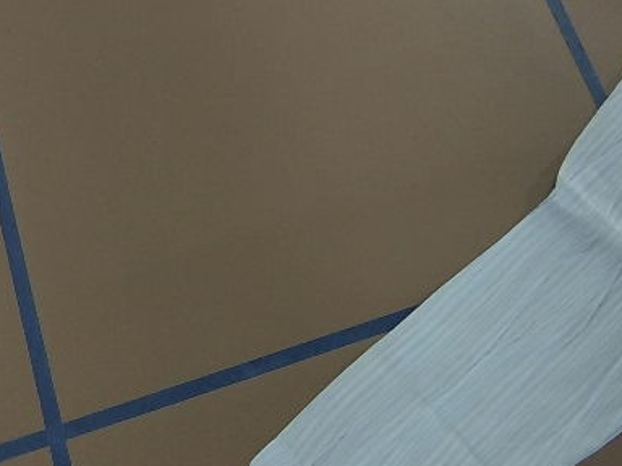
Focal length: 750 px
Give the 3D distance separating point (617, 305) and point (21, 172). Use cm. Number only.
39.3
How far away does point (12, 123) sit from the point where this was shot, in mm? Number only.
501
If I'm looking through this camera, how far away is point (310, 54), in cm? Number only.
51.8
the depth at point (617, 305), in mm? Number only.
478
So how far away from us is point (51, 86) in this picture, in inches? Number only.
20.0
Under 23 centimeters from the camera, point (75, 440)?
nope
